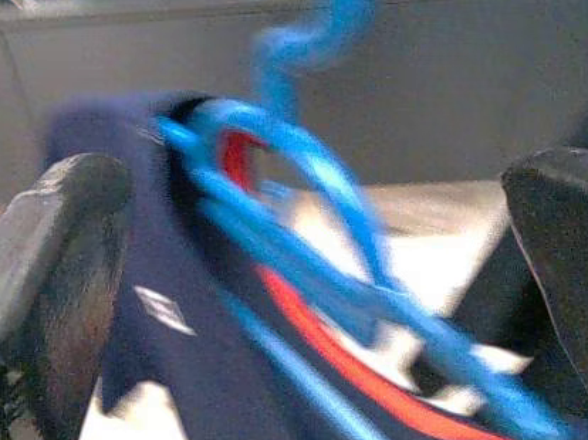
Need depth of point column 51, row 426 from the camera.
It's roughly 6.6 cm from the lens.
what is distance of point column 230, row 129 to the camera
Somewhere near 16.3 cm.
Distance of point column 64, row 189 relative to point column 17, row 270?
1.8 cm
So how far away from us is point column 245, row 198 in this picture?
Its depth is about 16.8 cm.
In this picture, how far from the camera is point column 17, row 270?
Approximately 6.1 cm.
